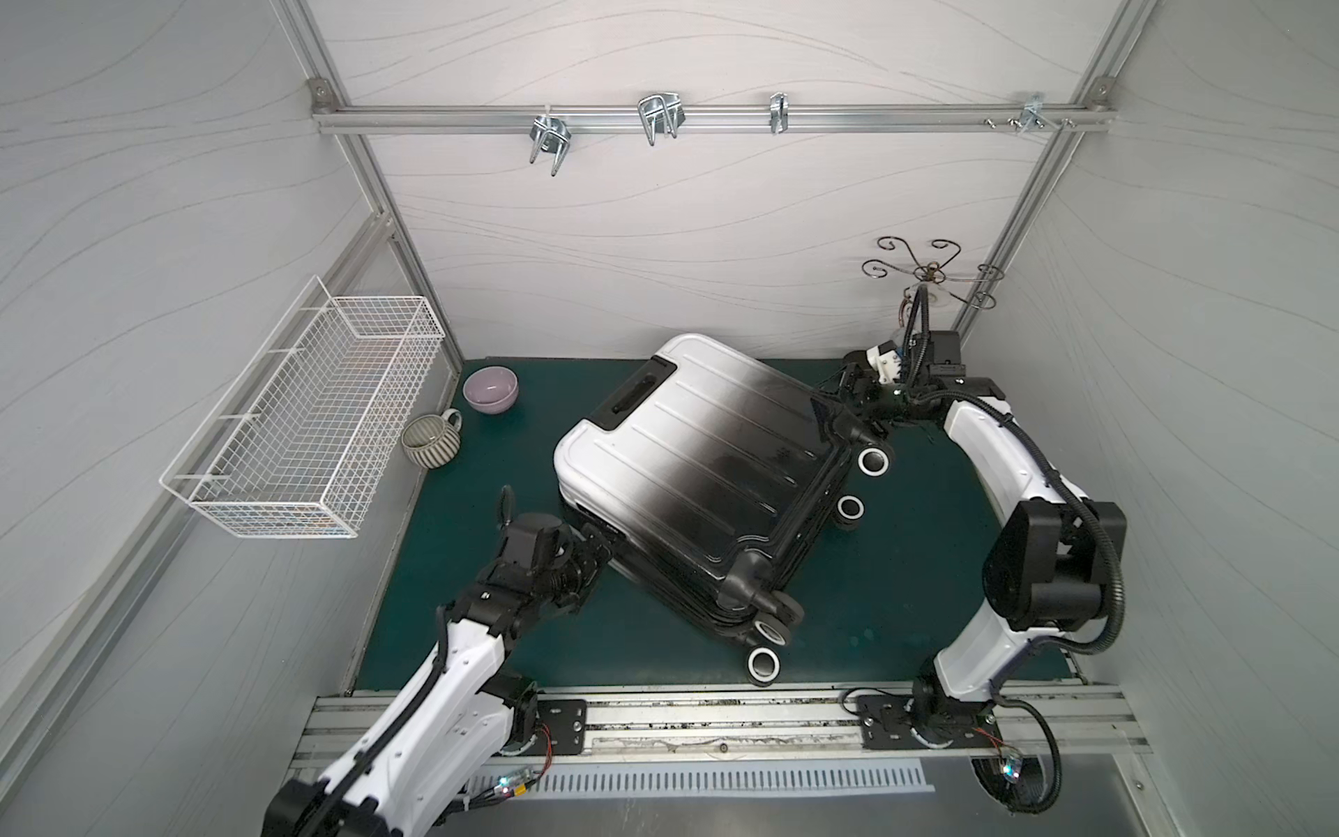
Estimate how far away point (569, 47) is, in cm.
77.5
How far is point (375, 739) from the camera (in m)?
0.442
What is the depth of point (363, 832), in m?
0.388
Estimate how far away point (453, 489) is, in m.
1.039
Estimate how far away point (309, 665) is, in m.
0.756
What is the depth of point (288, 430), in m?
0.687
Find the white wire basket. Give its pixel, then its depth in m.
(299, 441), 0.696 m
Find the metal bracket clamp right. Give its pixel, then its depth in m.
(1034, 113), 0.783 m
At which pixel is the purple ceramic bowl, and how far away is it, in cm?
(490, 389), 114.2 cm
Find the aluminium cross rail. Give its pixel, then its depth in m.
(326, 119), 0.784 m
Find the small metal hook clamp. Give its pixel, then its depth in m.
(779, 120), 0.796 m
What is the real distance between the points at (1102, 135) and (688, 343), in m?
0.749
